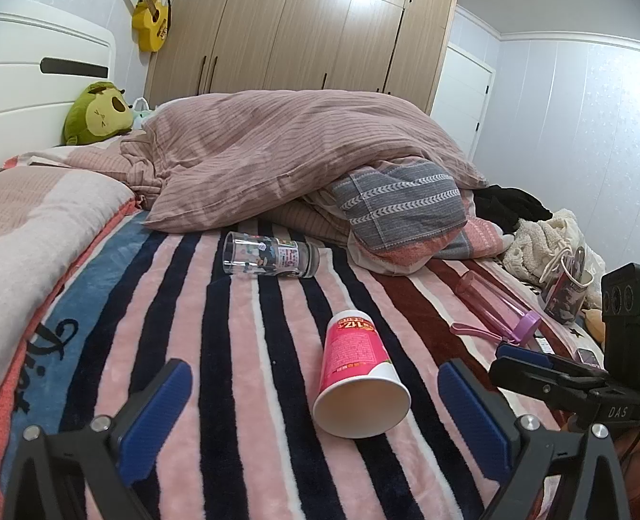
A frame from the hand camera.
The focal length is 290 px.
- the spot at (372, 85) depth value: 187.7 centimetres
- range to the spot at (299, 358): 30.5 centimetres
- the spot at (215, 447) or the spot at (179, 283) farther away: The spot at (179, 283)
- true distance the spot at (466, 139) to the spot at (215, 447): 333.7 centimetres
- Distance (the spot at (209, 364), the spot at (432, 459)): 23.7 centimetres
